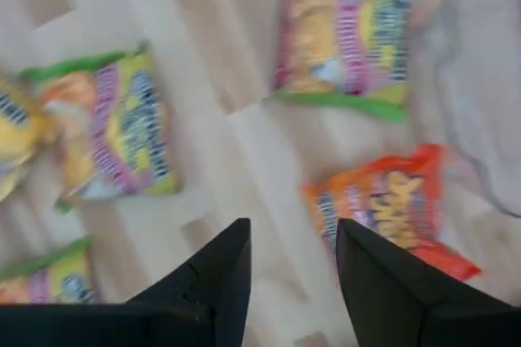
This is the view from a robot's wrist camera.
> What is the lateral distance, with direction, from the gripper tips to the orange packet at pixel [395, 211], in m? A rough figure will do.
0.10 meters right
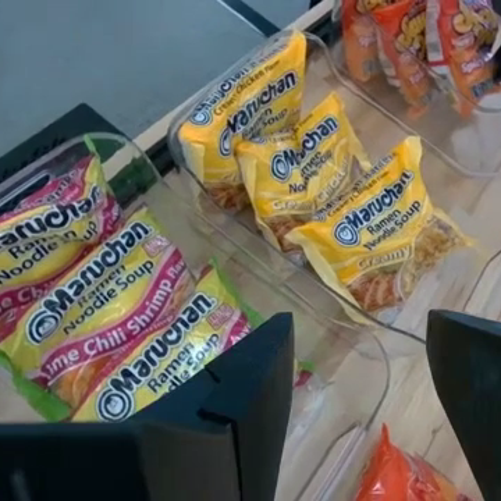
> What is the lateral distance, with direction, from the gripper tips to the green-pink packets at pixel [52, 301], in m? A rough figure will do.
0.17 meters left
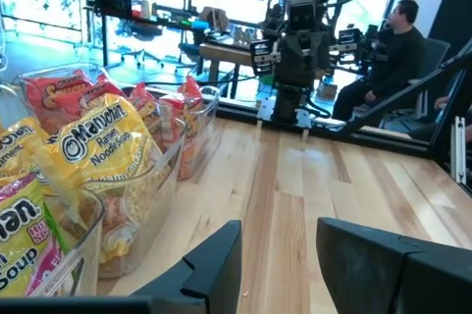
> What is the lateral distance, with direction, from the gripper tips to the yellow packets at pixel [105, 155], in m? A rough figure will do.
0.14 meters left
